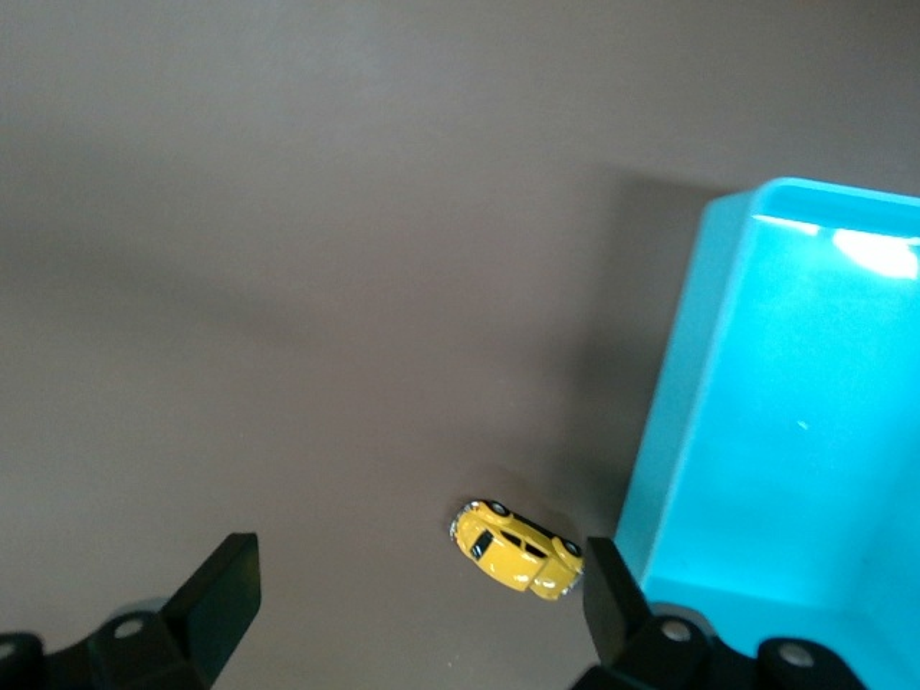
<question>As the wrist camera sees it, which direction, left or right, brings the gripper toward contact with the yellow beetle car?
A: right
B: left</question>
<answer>A</answer>
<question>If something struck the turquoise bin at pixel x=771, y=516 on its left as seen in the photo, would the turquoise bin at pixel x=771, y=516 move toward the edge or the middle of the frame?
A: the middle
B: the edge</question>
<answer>B</answer>
